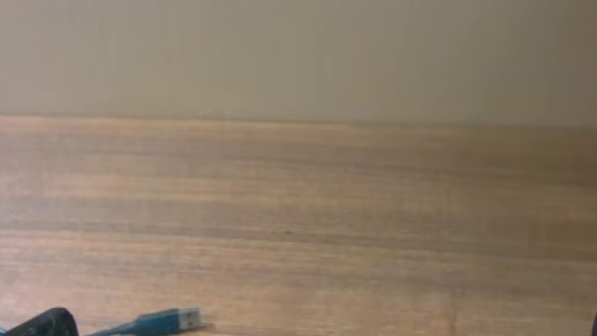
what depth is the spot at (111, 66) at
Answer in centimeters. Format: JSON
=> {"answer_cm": 63.8}
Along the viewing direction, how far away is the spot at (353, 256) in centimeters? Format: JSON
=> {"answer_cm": 41.2}
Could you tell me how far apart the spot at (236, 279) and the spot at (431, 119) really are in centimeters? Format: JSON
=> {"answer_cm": 33.1}
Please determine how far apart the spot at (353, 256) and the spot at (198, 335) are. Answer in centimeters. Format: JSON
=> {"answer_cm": 12.8}
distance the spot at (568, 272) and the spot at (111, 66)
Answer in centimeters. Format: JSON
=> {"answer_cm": 52.6}
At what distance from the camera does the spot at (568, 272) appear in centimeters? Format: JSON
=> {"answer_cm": 38.3}
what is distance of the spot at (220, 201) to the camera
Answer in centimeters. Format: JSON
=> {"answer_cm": 48.6}
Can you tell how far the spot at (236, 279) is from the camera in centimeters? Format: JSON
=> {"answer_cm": 39.5}
